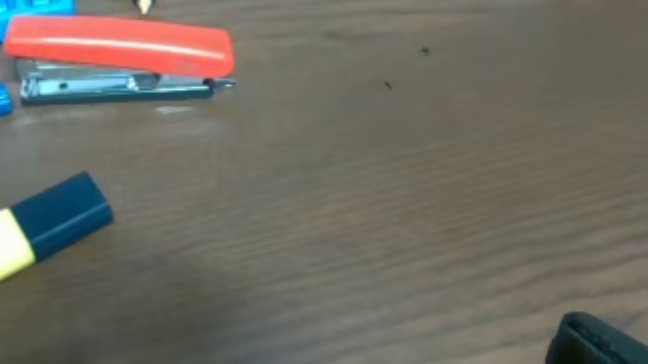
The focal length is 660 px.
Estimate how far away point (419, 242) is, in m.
0.269
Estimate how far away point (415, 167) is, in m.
0.297
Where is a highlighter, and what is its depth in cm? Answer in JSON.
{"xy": [9, 240], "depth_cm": 24.2}
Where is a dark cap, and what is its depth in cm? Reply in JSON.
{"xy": [63, 214], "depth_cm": 25.2}
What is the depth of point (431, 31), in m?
0.368
